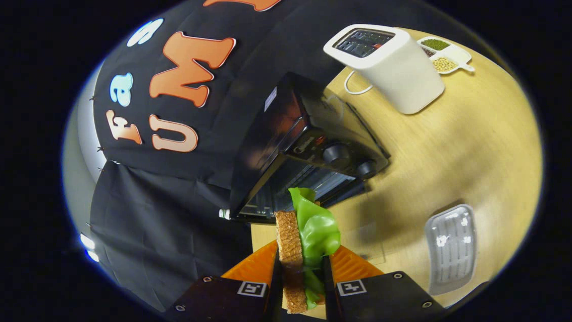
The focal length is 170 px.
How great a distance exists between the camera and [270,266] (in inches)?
3.43

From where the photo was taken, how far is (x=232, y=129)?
0.761 meters

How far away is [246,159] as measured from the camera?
1.089 feet

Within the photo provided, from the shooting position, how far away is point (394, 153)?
0.246m

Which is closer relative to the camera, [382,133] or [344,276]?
[344,276]

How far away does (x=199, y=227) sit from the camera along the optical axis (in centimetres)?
87.9

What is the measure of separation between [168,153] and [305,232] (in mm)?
1023

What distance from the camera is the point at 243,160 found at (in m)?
0.355

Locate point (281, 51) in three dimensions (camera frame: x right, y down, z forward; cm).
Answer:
(-2.7, -43.4, 45.2)

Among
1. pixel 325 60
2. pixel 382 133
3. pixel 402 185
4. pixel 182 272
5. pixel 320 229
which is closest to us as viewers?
pixel 320 229

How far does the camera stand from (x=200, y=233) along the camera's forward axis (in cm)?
86.2

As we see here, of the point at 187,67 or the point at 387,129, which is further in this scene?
the point at 187,67

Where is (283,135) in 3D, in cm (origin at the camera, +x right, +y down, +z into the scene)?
(-0.3, -3.6, 20.3)

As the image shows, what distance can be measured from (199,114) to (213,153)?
31.8cm

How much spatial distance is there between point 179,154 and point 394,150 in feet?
3.356

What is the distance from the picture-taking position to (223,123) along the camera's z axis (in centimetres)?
71.9

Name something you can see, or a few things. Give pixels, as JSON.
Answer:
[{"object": "wooden table", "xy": [477, 145]}]

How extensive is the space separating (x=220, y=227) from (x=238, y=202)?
813mm
